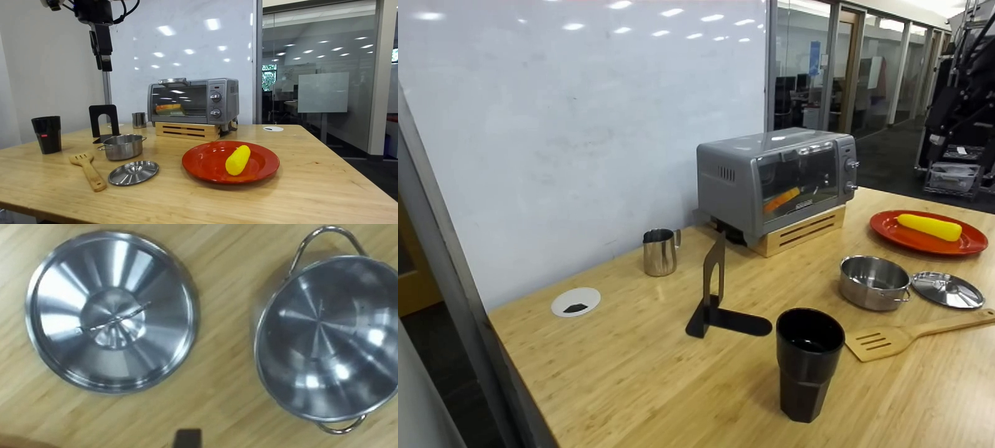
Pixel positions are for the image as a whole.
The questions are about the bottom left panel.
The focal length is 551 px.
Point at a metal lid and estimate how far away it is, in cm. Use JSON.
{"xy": [65, 309], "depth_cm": 38.3}
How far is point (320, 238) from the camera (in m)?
0.399
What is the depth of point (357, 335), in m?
0.398
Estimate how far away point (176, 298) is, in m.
0.391
